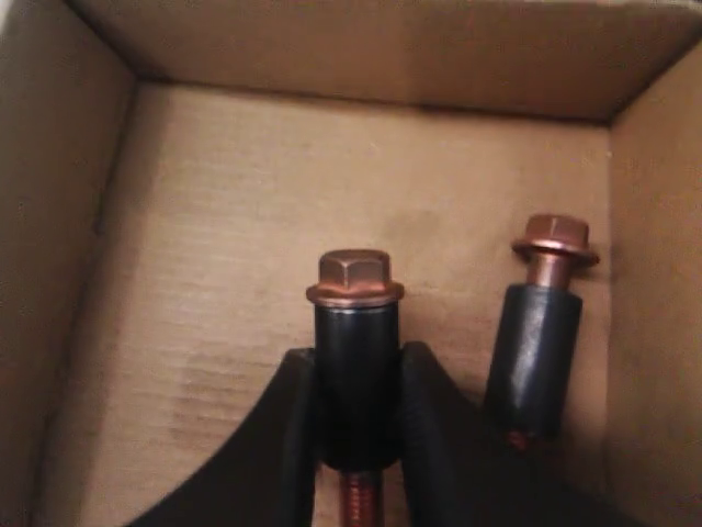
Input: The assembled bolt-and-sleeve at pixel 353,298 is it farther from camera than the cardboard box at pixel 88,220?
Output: no
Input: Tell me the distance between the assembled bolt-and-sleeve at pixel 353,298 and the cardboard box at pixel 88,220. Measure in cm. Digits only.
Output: 8.9
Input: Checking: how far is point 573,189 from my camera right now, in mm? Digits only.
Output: 157
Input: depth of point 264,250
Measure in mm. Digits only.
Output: 157
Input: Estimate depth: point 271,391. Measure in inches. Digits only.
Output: 4.1
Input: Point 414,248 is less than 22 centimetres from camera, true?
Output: yes
